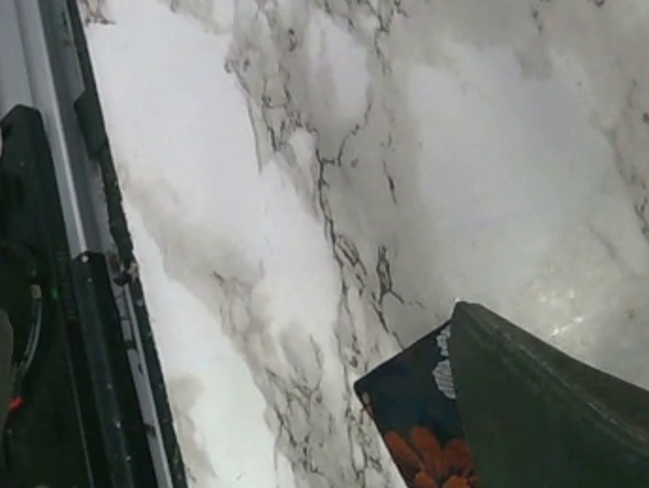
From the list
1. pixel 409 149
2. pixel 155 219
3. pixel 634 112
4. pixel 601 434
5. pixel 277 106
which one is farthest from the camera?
pixel 155 219

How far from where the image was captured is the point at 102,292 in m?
0.306

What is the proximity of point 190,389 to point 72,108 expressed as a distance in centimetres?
15.7

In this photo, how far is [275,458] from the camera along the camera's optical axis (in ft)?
0.770

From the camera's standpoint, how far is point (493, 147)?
20.2cm

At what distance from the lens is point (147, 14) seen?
11.88 inches

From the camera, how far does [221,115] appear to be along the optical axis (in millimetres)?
268

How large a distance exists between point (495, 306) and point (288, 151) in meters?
0.088

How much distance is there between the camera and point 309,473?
22.7 cm

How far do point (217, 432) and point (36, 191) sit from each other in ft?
0.482

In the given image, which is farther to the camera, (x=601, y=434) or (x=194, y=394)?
(x=194, y=394)

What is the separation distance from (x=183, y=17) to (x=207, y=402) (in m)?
0.149

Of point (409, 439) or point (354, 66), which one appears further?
point (354, 66)

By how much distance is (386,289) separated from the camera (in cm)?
21.8

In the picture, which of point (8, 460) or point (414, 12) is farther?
point (8, 460)

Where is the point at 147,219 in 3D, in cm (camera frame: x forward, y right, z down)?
(28.6, -7.0, -1.0)

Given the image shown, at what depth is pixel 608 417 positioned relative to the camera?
91mm

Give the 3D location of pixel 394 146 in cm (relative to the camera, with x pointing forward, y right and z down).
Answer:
(22.2, 2.0, -2.9)

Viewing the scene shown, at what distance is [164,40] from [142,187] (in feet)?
0.199

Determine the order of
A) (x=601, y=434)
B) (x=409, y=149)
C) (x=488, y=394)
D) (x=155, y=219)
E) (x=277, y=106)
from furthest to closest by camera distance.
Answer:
1. (x=155, y=219)
2. (x=277, y=106)
3. (x=409, y=149)
4. (x=488, y=394)
5. (x=601, y=434)

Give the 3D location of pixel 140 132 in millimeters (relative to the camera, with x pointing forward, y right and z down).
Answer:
(296, -76, -45)

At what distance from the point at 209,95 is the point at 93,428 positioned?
0.453ft

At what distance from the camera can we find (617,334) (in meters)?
0.179
